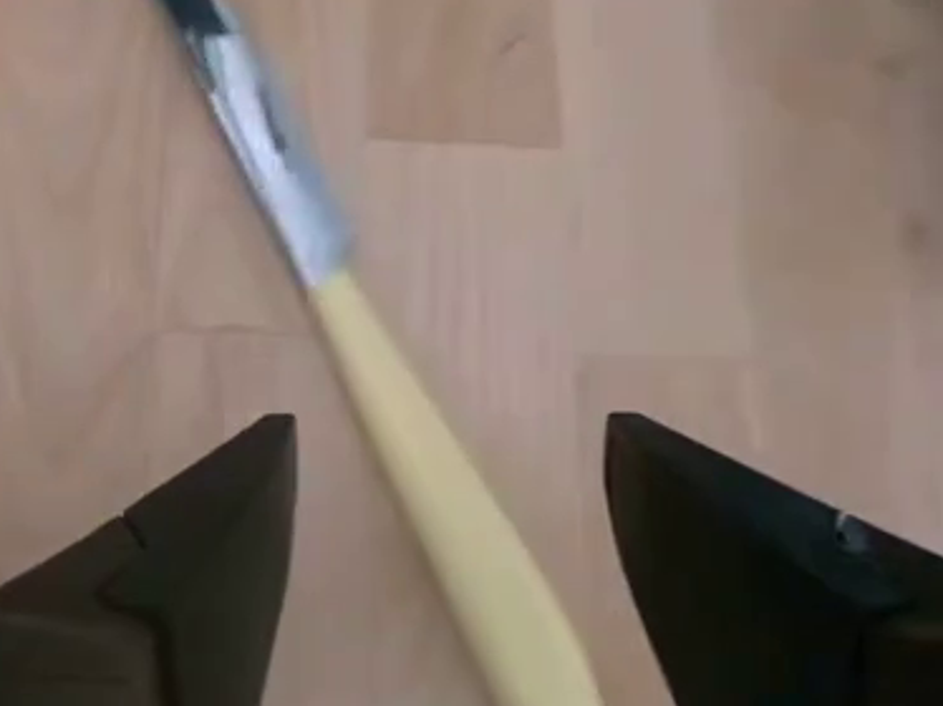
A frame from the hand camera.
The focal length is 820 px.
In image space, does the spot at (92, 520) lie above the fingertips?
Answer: Nope
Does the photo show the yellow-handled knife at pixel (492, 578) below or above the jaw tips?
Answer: Below
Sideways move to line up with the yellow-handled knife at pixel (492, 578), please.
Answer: 15mm right
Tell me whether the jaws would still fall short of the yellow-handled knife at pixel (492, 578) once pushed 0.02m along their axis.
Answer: Yep
